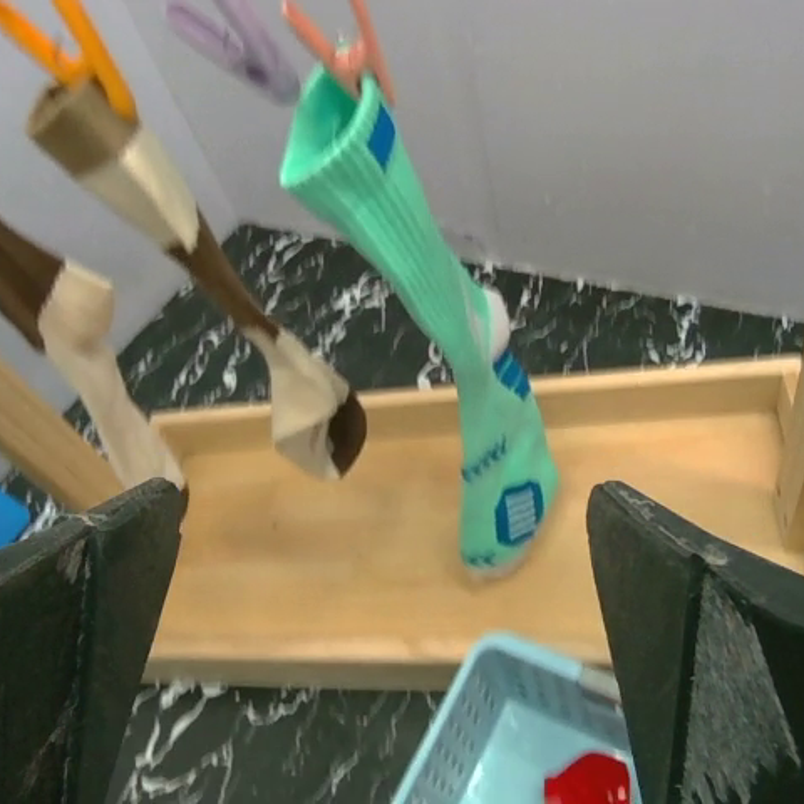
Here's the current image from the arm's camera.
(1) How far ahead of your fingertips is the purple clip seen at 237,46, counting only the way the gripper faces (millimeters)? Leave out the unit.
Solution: 207
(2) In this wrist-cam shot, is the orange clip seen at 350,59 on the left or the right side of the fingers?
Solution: left
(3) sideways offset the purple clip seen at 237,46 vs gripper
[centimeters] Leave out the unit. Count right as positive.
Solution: -6.0
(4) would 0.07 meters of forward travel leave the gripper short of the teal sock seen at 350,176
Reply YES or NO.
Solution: YES
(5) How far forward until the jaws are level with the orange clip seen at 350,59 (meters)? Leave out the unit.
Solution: 0.210
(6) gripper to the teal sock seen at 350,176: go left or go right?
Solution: left
